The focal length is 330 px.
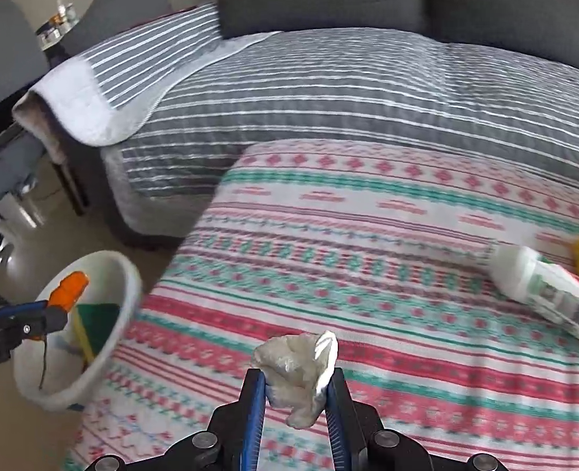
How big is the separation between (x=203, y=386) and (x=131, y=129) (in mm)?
436

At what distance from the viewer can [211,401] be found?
174mm

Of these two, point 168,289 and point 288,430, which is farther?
point 168,289

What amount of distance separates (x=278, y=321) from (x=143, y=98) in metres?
0.48

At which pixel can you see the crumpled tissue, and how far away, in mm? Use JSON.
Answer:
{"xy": [299, 368], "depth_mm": 108}

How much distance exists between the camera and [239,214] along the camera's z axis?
11.63 inches

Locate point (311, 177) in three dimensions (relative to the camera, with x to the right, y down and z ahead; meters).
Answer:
(0.020, -0.056, 0.309)

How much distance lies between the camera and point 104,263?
33.0cm

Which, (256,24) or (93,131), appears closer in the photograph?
(93,131)

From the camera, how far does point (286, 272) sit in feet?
0.77

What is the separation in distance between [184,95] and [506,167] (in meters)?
0.43

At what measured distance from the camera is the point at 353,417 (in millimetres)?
76

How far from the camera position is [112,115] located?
0.52m

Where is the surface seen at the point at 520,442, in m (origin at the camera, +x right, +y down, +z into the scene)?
(0.130, 0.107, 0.118)

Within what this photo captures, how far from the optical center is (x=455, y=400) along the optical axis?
148 mm

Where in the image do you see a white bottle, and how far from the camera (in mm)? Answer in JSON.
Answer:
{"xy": [557, 294], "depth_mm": 148}

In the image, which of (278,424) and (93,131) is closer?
(278,424)

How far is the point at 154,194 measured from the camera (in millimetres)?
538

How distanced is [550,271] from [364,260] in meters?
0.13
